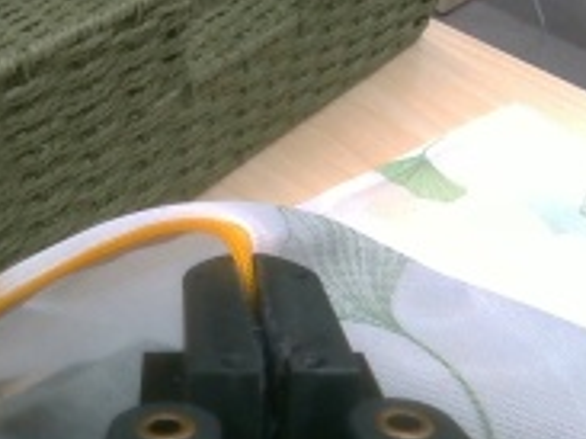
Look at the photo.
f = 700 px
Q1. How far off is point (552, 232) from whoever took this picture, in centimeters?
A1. about 37.5 centimeters

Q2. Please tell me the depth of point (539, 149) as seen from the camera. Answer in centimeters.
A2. about 42.2 centimeters

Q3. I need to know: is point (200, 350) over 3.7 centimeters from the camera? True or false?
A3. true

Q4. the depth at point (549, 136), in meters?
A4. about 0.432 meters

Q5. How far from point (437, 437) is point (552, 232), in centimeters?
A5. about 32.6 centimeters

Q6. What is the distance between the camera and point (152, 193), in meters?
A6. about 0.327 meters

